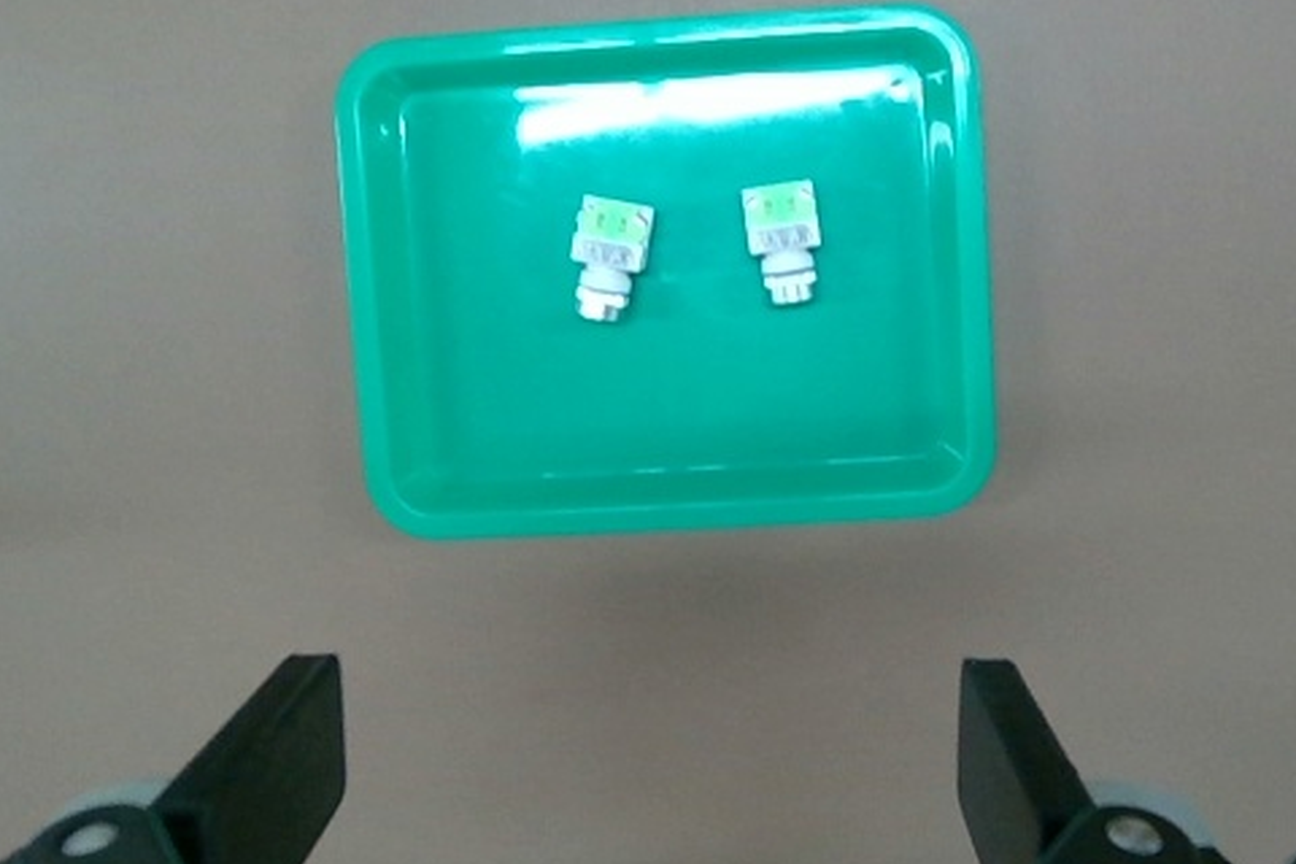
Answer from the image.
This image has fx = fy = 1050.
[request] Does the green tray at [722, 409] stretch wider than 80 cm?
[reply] nope
